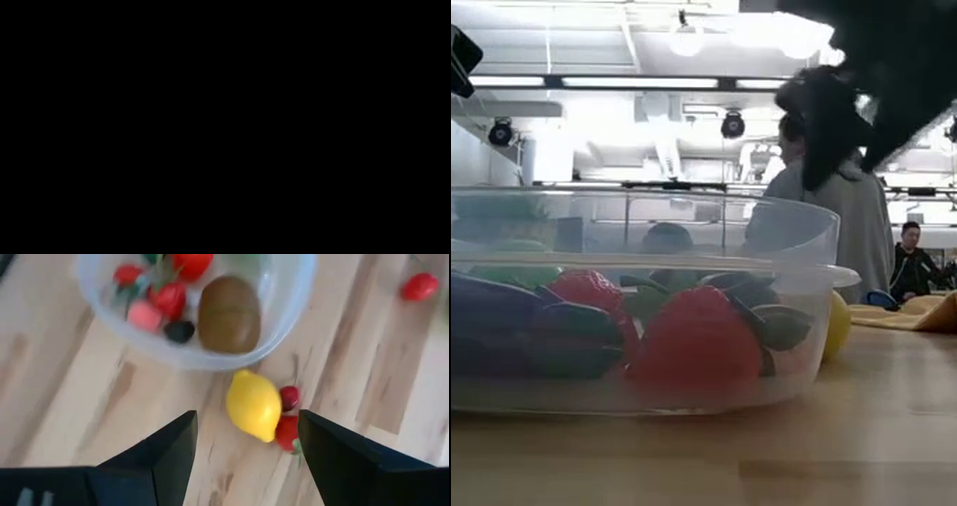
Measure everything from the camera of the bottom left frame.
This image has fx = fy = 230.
[request] Is the brown kiwi located at (229, 315) on the left or right of the gripper as seen in the photo?
[reply] left
[request] Is the small dark berry located at (179, 331) on the left or right of the gripper as seen in the photo?
[reply] left
[request] lateral offset of the yellow lemon located at (253, 405) from the gripper fingers?
[reply] 8 mm right
